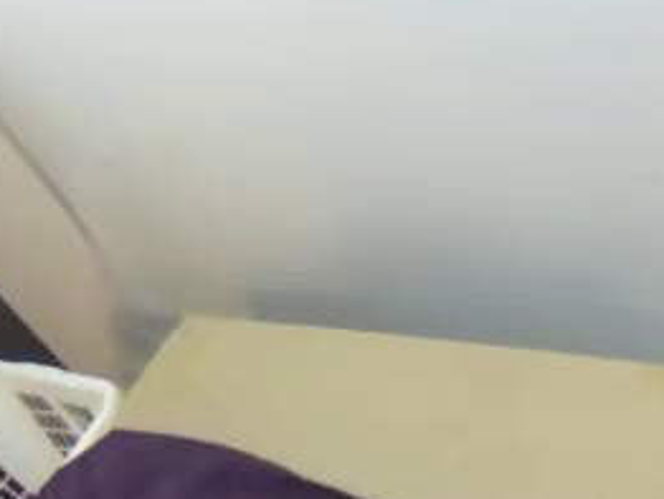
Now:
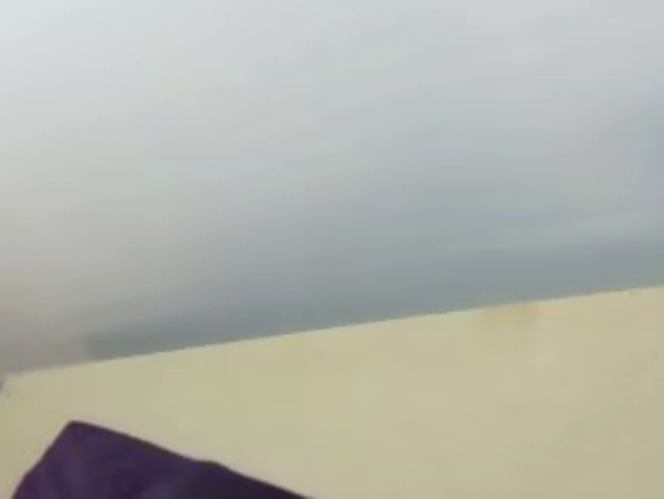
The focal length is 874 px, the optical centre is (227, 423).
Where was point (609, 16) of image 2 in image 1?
out of view
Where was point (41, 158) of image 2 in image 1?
[264, 134]
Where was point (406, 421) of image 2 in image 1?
[571, 443]
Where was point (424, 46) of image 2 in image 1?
[641, 139]
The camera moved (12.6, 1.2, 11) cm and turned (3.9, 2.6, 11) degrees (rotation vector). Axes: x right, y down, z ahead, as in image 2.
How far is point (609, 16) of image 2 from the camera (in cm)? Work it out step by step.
In image 1: out of view, so can't triangulate
Estimated depth: about 45.4 cm
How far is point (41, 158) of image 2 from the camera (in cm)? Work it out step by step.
In image 1: (264, 134)
Lens distortion: too large to triangulate
Estimated depth: about 80.8 cm
